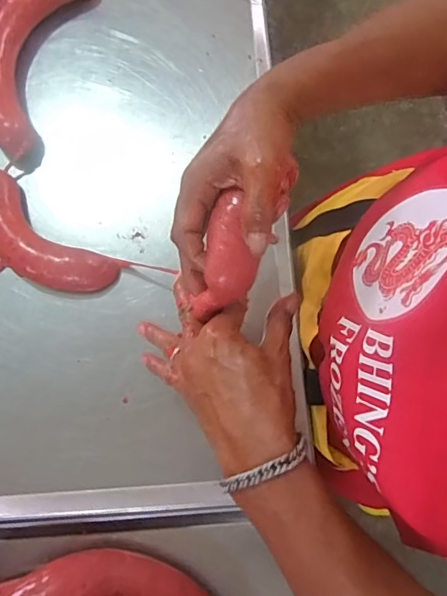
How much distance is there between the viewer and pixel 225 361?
0.326 m

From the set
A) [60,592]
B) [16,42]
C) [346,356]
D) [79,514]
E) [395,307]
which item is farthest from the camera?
[16,42]

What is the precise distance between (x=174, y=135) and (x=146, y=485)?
36.2 cm

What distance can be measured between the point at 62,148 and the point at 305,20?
130.8cm

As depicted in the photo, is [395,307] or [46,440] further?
[46,440]

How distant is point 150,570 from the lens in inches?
16.93

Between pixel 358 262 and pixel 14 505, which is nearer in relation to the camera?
pixel 358 262

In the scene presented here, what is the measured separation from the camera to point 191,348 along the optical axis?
1.141 feet

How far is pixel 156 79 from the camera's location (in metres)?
0.533

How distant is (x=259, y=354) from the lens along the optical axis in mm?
330

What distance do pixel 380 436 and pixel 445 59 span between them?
0.261m

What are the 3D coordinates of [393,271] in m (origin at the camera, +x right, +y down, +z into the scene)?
(0.107, -0.018, 0.298)

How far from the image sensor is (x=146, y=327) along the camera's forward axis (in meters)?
0.422

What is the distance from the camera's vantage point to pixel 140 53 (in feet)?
1.763

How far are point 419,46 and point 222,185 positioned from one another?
16.7 centimetres

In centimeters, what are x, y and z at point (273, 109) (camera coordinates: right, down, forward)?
(3.5, -13.3, 32.0)

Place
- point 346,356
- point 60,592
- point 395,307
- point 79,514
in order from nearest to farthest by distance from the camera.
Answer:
point 395,307
point 346,356
point 60,592
point 79,514

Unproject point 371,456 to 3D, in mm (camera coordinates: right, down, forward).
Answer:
(86, 91, 285)

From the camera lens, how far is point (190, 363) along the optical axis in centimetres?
34.3

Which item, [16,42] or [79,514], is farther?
[16,42]

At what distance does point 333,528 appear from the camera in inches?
11.47

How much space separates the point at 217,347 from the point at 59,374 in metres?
0.217

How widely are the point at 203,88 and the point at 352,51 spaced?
24.7cm
